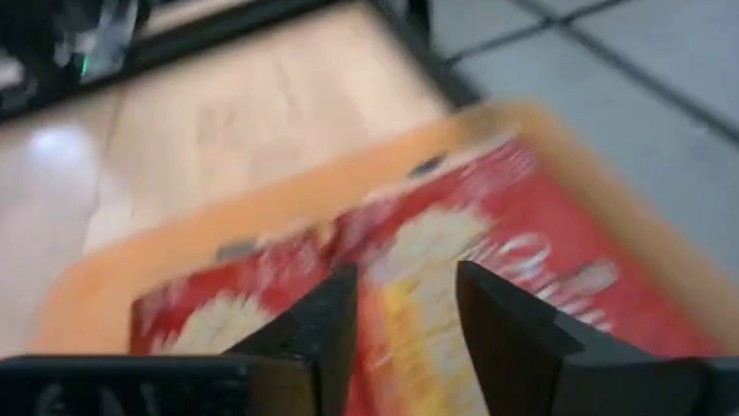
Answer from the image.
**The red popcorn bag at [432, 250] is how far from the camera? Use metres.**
I'd estimate 0.152 m.

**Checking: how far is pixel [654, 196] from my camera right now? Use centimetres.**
About 117.2 cm.

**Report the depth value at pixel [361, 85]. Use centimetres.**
It's roughly 34.3 cm from the lens.

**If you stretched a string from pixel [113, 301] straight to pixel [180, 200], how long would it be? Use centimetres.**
Roughly 12.4 cm in a straight line.

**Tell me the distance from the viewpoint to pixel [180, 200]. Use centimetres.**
Its depth is about 29.6 cm.

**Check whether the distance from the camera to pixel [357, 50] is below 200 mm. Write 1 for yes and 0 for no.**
0

